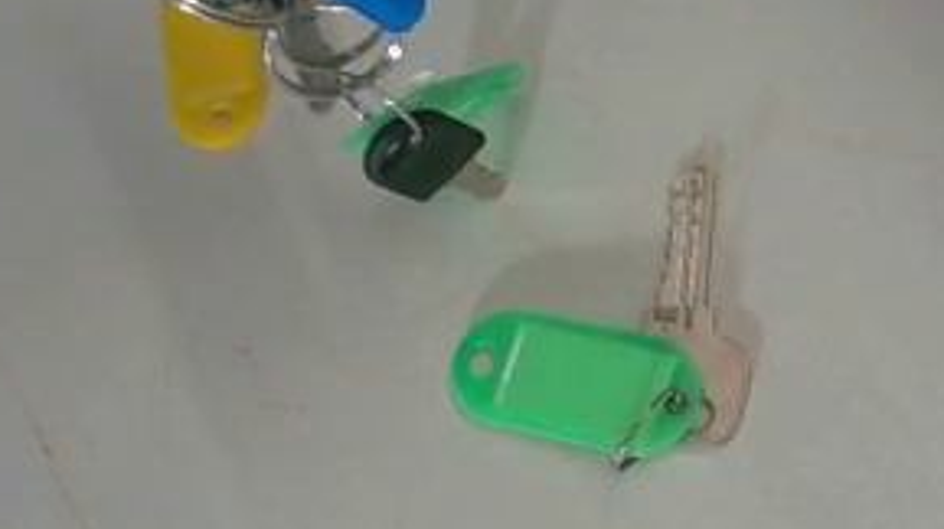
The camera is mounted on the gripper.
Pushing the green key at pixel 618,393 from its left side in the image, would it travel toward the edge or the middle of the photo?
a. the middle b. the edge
b
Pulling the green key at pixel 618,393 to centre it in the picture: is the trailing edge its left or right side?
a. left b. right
b
